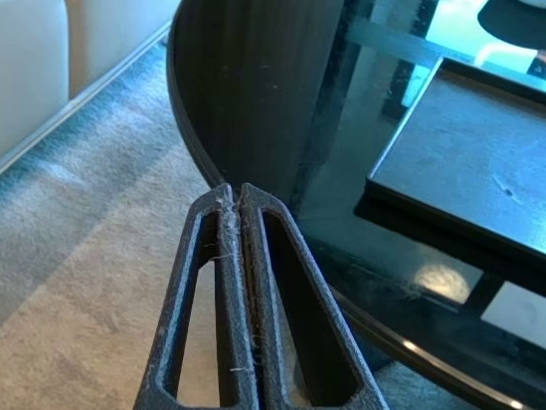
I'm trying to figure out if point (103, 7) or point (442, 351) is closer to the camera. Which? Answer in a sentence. Measured from the camera, the closer of point (103, 7) and point (442, 351) is point (442, 351).
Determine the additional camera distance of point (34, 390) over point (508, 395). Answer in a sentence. How much farther point (34, 390) is than point (508, 395) from the camera: 41.7 centimeters.
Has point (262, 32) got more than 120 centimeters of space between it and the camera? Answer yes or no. no
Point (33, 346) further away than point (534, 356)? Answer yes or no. yes
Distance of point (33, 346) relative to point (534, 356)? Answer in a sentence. The distance from point (534, 356) to point (33, 346) is 70.1 centimeters.
